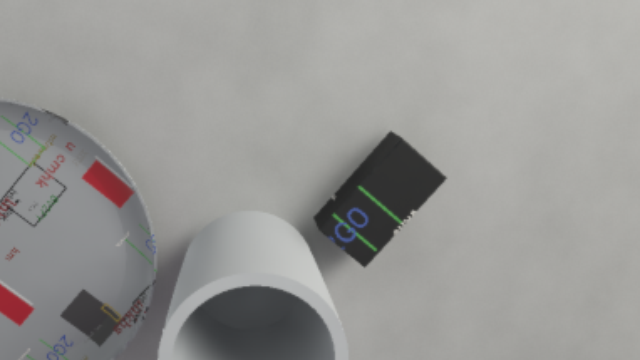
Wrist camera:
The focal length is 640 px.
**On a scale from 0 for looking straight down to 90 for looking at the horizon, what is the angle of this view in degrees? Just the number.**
15

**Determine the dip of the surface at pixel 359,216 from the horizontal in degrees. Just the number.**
0

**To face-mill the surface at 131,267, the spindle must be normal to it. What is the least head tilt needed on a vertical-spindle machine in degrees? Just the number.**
14

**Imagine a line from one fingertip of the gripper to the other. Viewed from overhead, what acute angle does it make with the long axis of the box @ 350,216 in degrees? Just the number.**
48

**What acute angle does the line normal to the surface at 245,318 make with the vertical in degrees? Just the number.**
1

